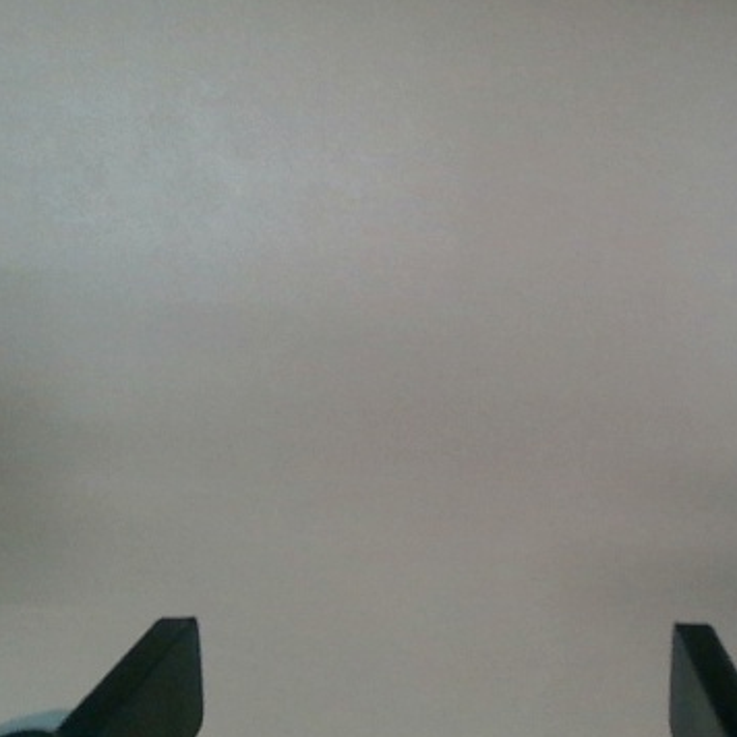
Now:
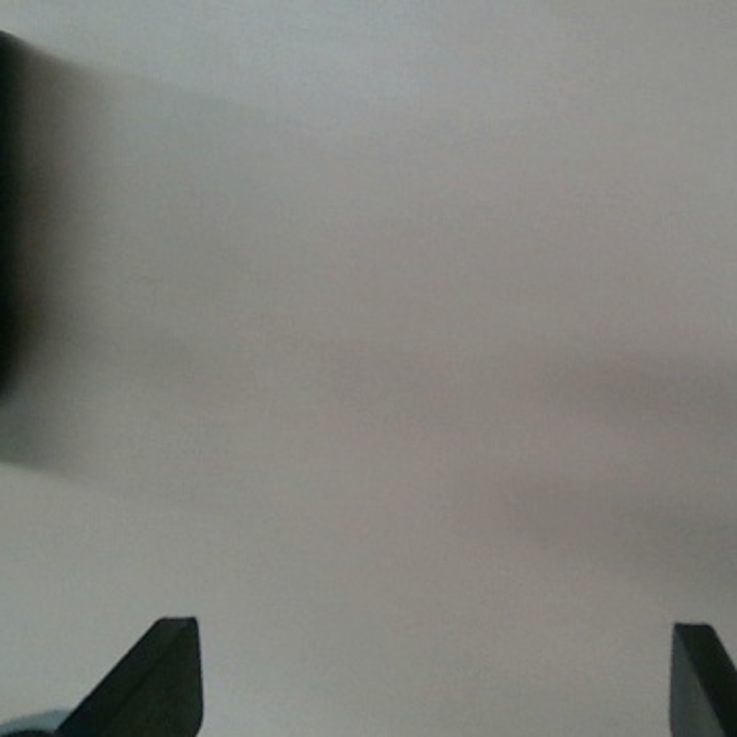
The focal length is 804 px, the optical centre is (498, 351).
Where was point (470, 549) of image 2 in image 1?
[269, 583]
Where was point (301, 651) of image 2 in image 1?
hidden
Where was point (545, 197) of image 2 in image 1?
[261, 290]
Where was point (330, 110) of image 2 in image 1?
[87, 259]
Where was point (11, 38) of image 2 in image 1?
out of view
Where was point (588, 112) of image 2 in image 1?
[278, 221]
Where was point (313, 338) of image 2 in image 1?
[108, 436]
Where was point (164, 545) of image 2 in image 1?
[19, 637]
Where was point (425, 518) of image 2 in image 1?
[227, 565]
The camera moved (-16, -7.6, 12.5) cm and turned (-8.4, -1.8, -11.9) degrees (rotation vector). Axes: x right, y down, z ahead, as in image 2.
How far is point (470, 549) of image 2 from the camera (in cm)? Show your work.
Same point in image 1: (269, 583)
Lens distortion: small
With the camera's turn undone = (269, 583) rotated by (8.4, 1.8, 11.9) degrees = (272, 412)
Shift in x = 272 - 470 = -198 px
Pixels from centre = 272 - 498 = -226 px
Depth = (focal length * move right - pixels from centre * move ahead) / shift = (804 * (-16) - (-226) * 12.5) / (-198) = (-12864 - (-2825)) / (-198) = -10039 / (-198) = 50.7 cm
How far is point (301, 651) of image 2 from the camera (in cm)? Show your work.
Same point in image 1: hidden, so can't triangulate
Estimated depth ≈ 52.7 cm
